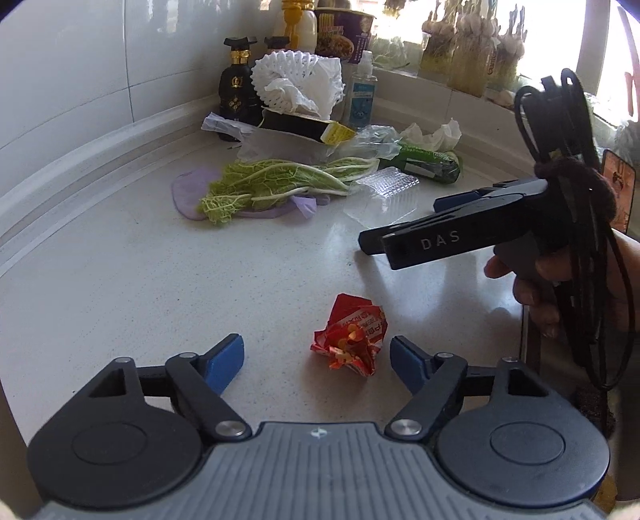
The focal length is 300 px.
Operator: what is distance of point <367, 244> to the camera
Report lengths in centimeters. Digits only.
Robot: 20.3
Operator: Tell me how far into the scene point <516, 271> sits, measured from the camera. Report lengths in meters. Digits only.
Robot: 0.156
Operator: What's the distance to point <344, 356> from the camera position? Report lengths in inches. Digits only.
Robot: 5.2
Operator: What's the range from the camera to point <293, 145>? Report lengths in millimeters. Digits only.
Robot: 236
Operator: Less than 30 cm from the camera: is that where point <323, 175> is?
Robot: yes
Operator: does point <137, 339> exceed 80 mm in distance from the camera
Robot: yes
